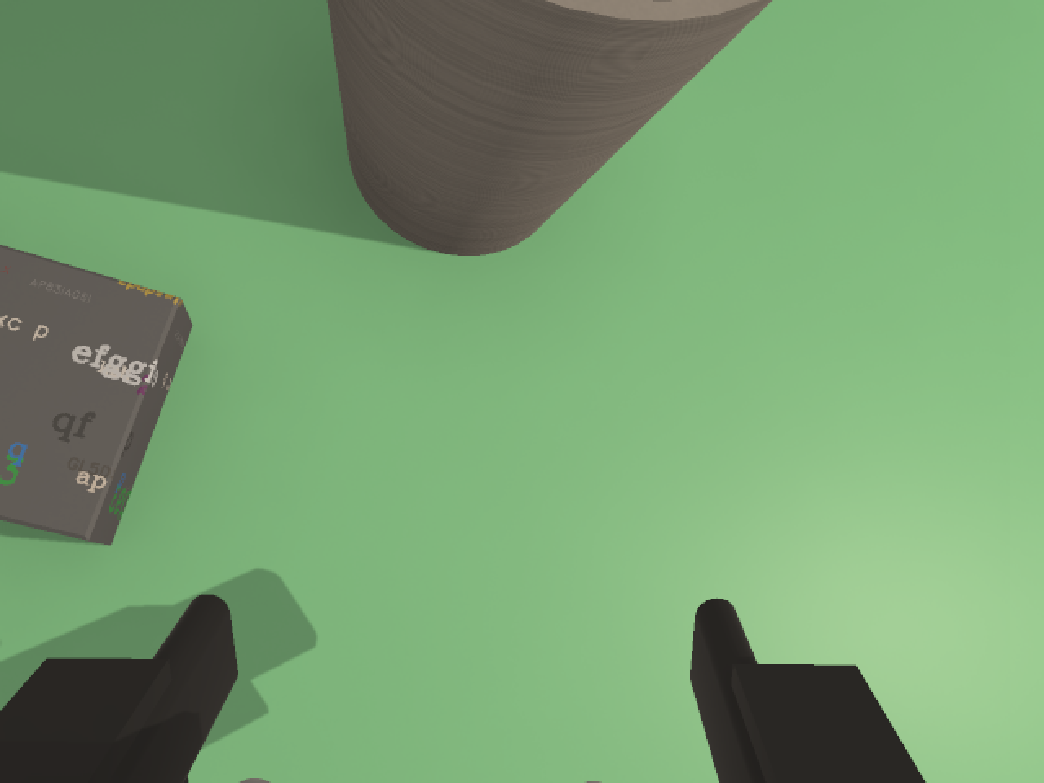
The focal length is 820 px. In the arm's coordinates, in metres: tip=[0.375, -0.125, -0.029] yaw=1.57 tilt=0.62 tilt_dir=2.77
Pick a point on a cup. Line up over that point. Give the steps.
Cup: at (506, 101)
Spot straight below the gripper: (417, 623)
Offset right in the picture ≈ 0.000 m
Offset up in the picture ≈ 0.085 m
Picture right, in the arm's axes = (cos(yaw), sin(yaw)) = (cos(1.57), sin(1.57)) = (0.001, 1.000)
Picture up, in the arm's axes = (-sin(yaw), cos(yaw)) = (-1.000, 0.001)
Move = offset right * picture right + offset up * picture up = 0.000 * (0.001, 1.000) + 0.085 * (-1.000, 0.001) = (-0.085, 0.000) m
New position = tip + move = (0.375, -0.125) + (-0.085, 0.000) = (0.290, -0.125) m
Distance to move = sqrt((-0.085)^2 + 0.000^2) = 0.085 m
Lined up already (within 0.02 m)? 0.085 >= 0.02, so no
